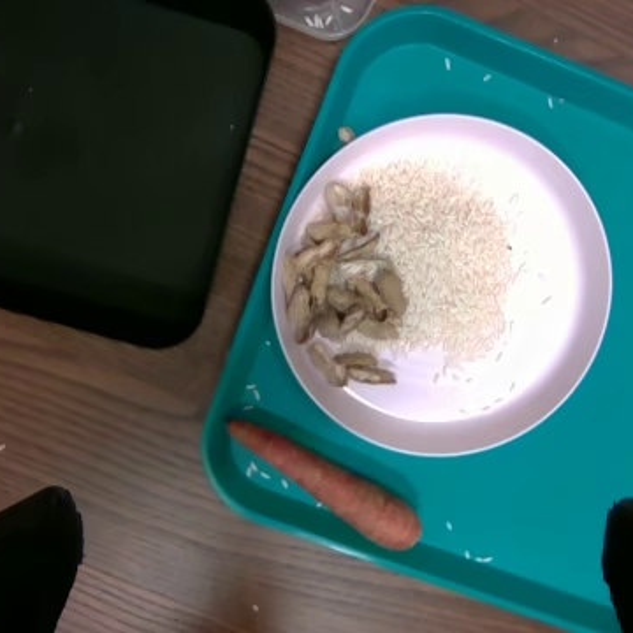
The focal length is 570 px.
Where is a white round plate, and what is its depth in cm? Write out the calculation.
Position in the image: (454, 410)
Edges: (441, 115), (441, 454)
Apparent span = 454 − 115 = 339 px
True span ≈ 18.9 cm
Depth = focal length × true span ÷ apparent span = 570 × 18.9 ÷ 339 = 31.8 cm
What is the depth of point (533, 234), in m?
0.33
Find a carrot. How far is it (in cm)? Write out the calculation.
Position in the image: (375, 512)
Edges: (232, 422), (418, 540)
Apparent span = √((418 − 232)² + (540 − 422)²) = 220 px
True span ≈ 12.5 cm
Depth = focal length × true span ÷ apparent span = 570 × 12.5 ÷ 220 = 32.4 cm
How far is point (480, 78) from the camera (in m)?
0.32
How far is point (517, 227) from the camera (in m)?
0.33
